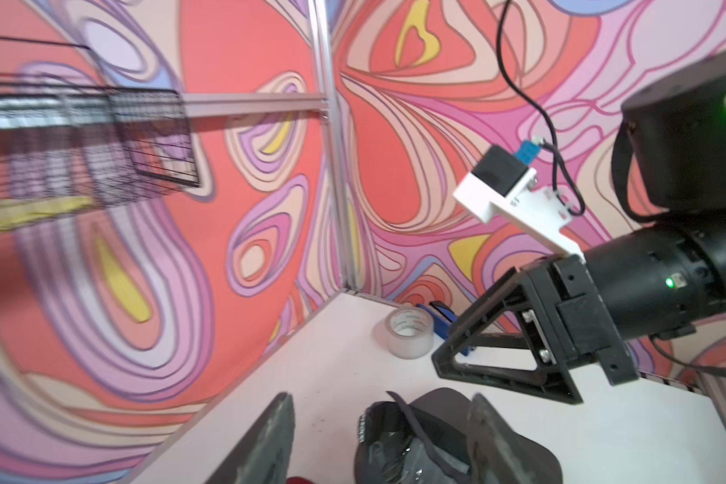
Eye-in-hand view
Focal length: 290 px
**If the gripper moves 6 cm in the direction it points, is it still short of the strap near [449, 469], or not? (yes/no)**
Yes

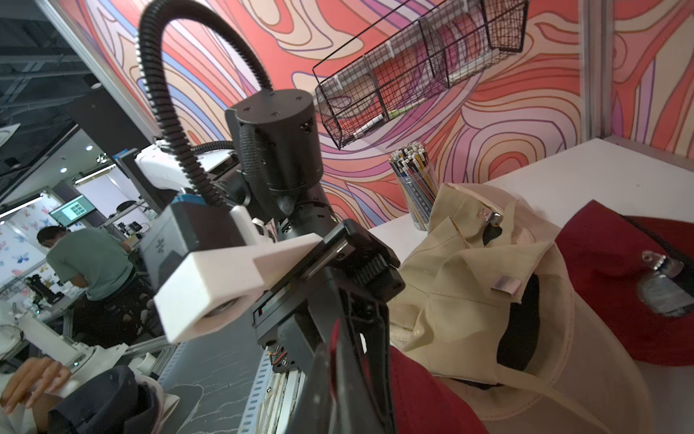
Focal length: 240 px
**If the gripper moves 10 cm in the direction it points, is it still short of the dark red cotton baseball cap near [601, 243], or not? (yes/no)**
Yes

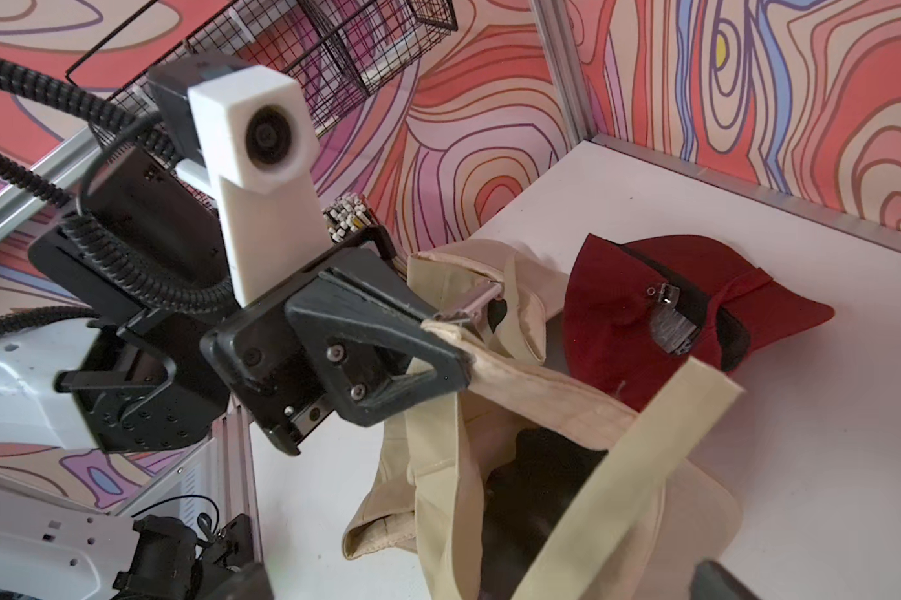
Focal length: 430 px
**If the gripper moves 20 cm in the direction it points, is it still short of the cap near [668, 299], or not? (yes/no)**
Yes

